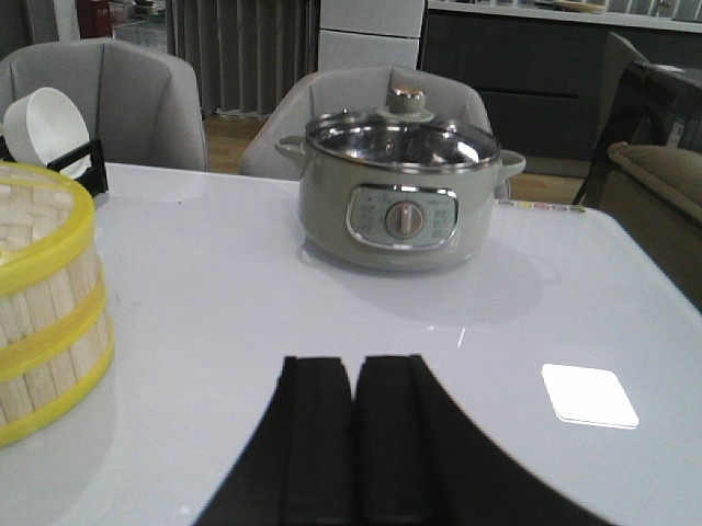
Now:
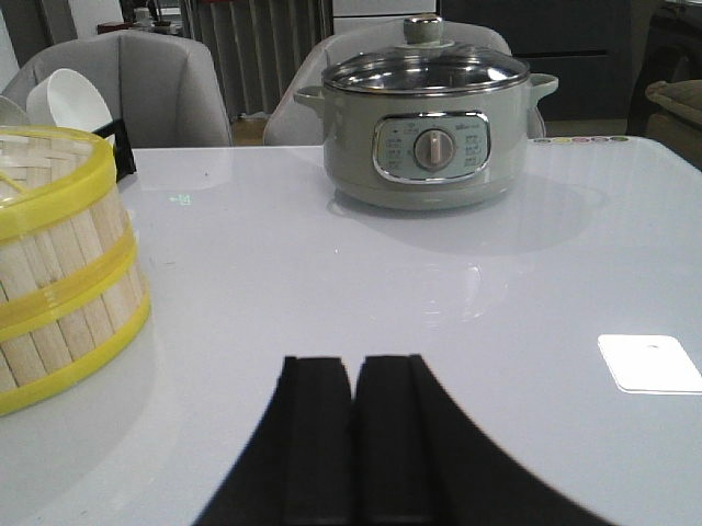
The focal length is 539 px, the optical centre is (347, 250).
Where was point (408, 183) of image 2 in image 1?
[377, 247]
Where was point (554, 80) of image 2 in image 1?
[522, 161]
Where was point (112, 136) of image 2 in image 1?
[87, 156]
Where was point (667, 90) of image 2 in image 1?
[628, 151]
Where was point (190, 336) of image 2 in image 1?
[151, 391]
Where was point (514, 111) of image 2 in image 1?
[482, 188]
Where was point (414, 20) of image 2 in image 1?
[397, 92]
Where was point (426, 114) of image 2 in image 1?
[399, 187]
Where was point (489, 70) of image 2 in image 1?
[464, 144]
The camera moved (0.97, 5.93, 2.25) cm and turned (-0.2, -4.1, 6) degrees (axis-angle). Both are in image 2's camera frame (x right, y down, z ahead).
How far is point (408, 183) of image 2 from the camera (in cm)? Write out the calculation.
Match in image 1: (377, 247)
Lens distortion: small
Corrected for the turn = (377, 247) rotated by (0.2, 4.1, -6) degrees = (415, 240)
Shift in y = 240 - 183 = 57 px
Pixels from centre = 240 - 250 = -10 px
Depth = (focal length × move down - pixels from centre × move ahead) / shift = (539 × 5.93 - (-10) × 2.25) / 57 = (3196.27 - (-22.5)) / 57 = 3218.77 / 57 = 56.5 cm
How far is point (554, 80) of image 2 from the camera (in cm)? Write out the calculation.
Match in image 1: (522, 161)
Lens distortion: small
Corrected for the turn = (522, 161) rotated by (0.2, 4.1, -6) degrees = (555, 136)
Shift in y = 136 - 80 = 56 px
Pixels from centre = 136 - 250 = -114 px
Depth = (focal length × move down - pixels from centre × move ahead) / shift = (539 × 5.93 - (-114) × 2.25) / 56 = (3196.27 - (-256.5)) / 56 = 3452.77 / 56 = 61.7 cm
